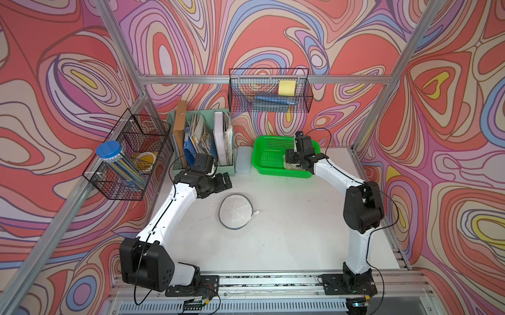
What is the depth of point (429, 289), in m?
0.744
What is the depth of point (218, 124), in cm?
96.8
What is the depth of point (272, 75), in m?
0.921
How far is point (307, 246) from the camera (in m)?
0.848
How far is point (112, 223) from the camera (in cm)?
76.8
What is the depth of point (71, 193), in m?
0.588
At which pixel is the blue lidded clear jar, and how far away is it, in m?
(111, 152), 0.578 m
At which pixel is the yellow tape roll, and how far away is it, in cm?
(145, 161), 71.3 cm
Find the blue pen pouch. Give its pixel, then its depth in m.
(269, 98), 0.892 m
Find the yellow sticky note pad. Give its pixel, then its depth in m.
(286, 88), 0.905 m
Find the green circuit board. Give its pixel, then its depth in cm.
(191, 304), 73.5 cm
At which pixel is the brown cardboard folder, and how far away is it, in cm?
(180, 124), 85.8 cm
